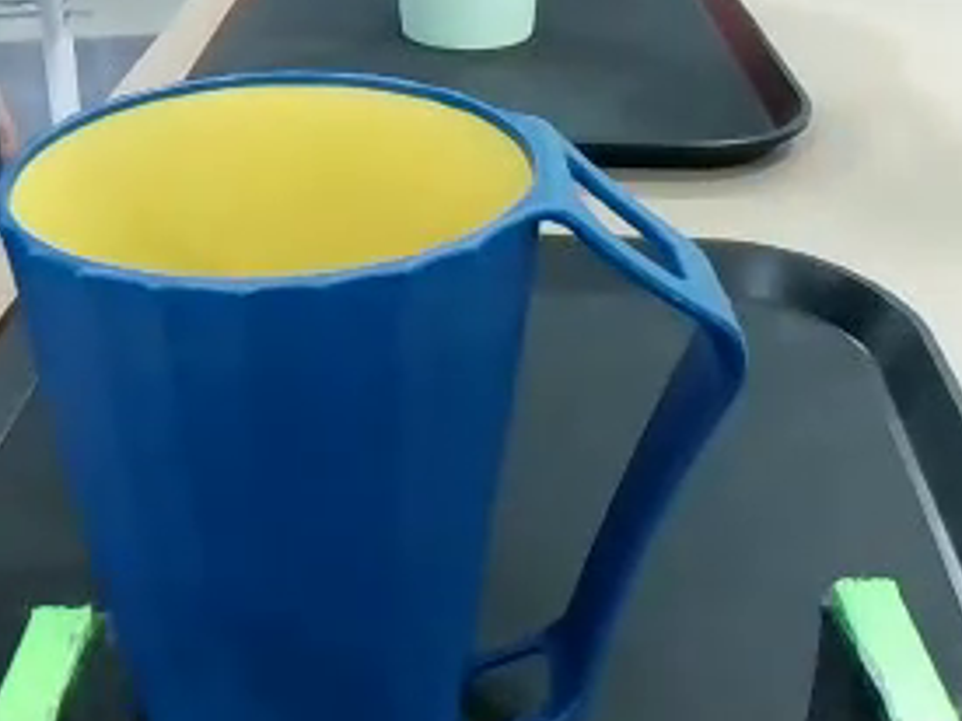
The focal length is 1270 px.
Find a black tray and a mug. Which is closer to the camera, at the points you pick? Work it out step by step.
Black tray: pixel (652, 64), depth ≈ 58.1 cm
Mug: pixel (316, 194), depth ≈ 20.3 cm
Compare the depths: 20.3 < 58.1
Closer: mug
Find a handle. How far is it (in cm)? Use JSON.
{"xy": [715, 362], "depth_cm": 18.2}
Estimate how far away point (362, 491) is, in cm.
16.0
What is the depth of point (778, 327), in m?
0.370
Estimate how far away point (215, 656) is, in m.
0.175
